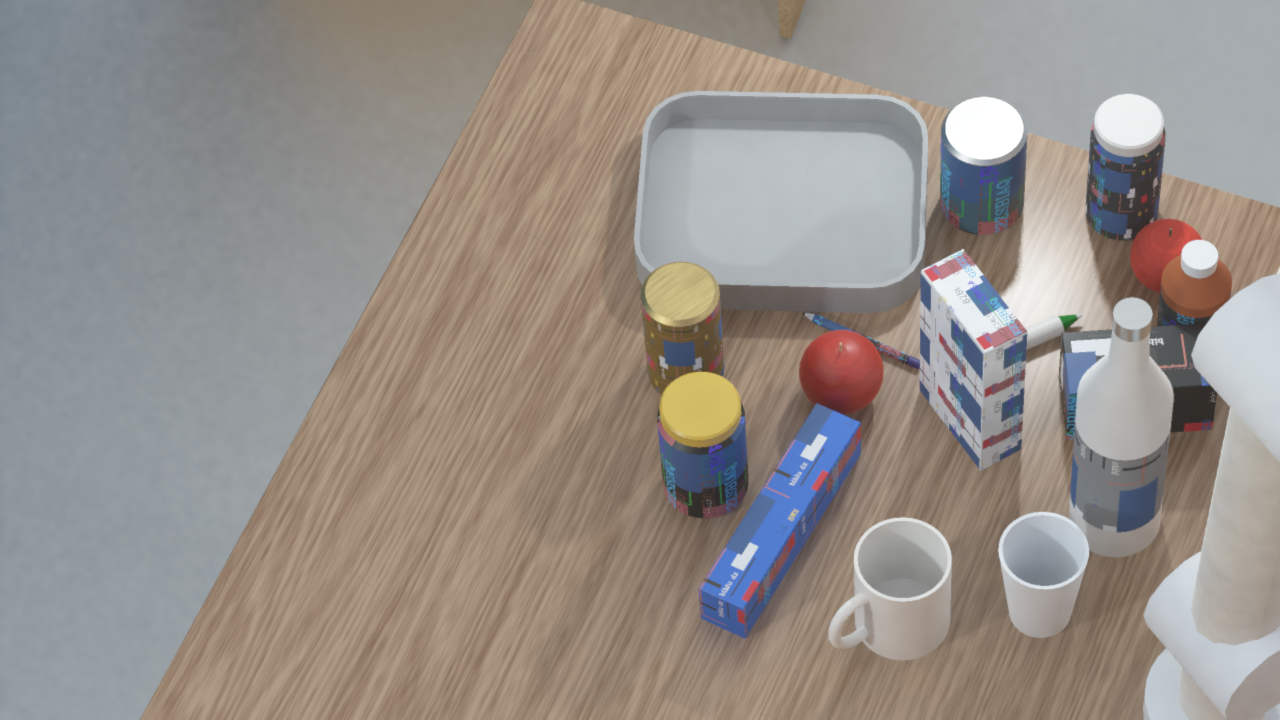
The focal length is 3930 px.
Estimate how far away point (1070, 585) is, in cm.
313.2
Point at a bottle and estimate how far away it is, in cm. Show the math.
Pixel: (1121, 440)
Endpoints: (1075, 423), (1169, 431)
Apparent span = sqrt((1169 - 1075)**2 + (431 - 423)**2) = 94 px
Actual span ~ 7.5 cm
Depth = focal length * actual span / apparent span = 3930 * 7.5 / 94 = 313.6 cm
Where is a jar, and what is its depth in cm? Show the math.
Pixel: (1125, 166)
Endpoints: (1088, 164), (1162, 169)
Apparent span = sqrt((1162 - 1088)**2 + (169 - 164)**2) = 74 px
Actual span ~ 6.3 cm
Depth = focal length * actual span / apparent span = 3930 * 6.3 / 74 = 334.6 cm
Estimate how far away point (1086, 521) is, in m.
3.222
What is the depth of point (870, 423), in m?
3.334
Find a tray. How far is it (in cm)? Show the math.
Pixel: (787, 197)
Endpoints: (637, 197), (925, 205)
Apparent span = sqrt((925 - 637)**2 + (205 - 197)**2) = 288 px
Actual span ~ 25.4 cm
Depth = focal length * actual span / apparent span = 3930 * 25.4 / 288 = 346.6 cm
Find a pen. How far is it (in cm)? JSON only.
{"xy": [877, 344], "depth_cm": 336.9}
